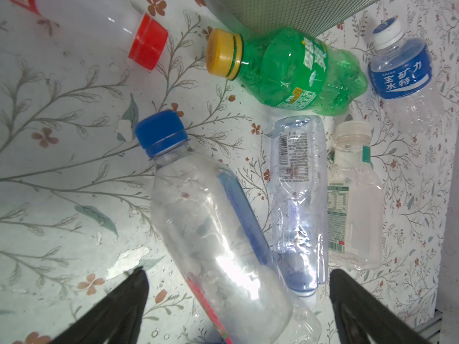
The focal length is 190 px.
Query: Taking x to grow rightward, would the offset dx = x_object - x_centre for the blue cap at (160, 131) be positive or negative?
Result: Negative
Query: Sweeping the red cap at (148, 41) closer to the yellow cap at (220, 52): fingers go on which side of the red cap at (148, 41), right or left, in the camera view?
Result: Left
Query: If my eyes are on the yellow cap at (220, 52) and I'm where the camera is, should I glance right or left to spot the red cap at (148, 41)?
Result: Left
